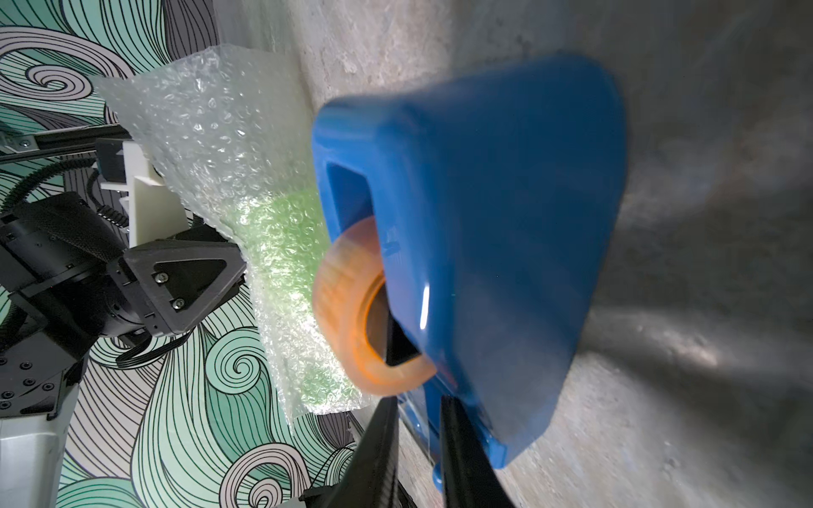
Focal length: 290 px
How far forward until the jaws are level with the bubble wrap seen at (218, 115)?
10.8 cm
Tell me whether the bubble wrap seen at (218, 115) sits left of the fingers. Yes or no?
yes
